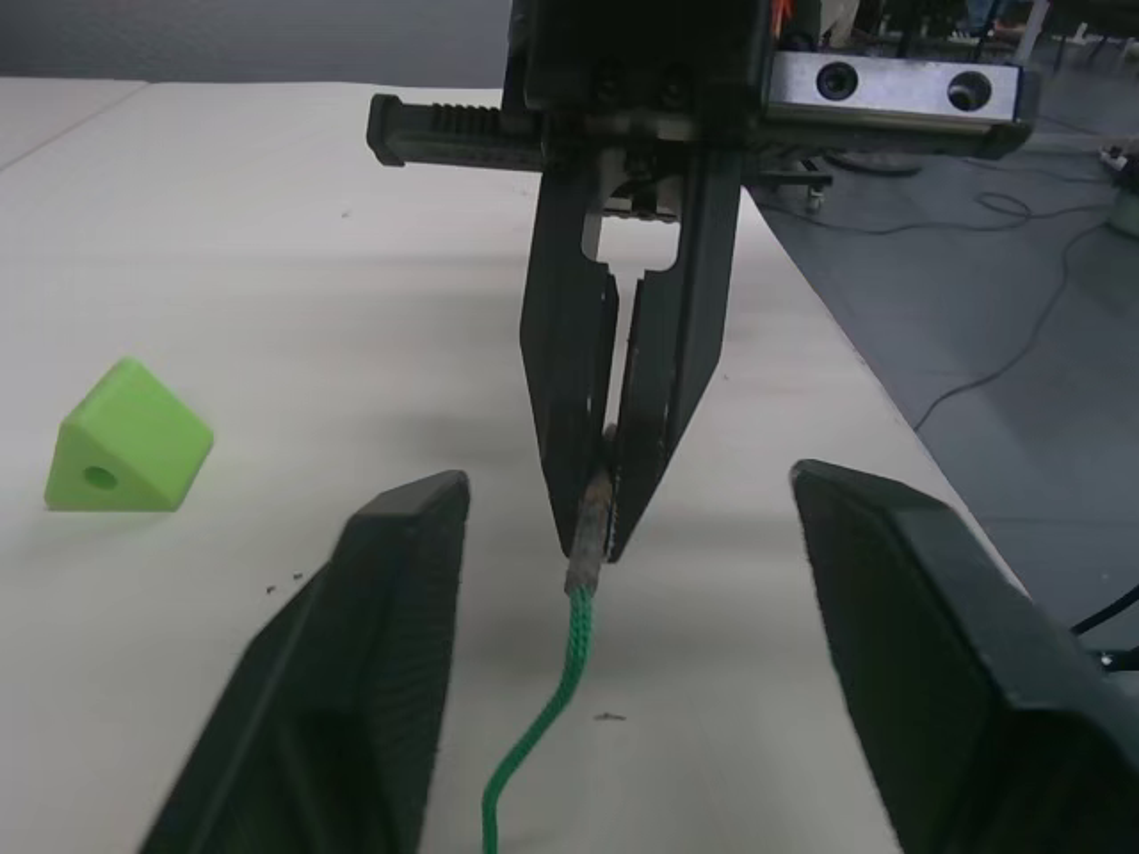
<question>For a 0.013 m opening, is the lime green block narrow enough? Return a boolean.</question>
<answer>false</answer>
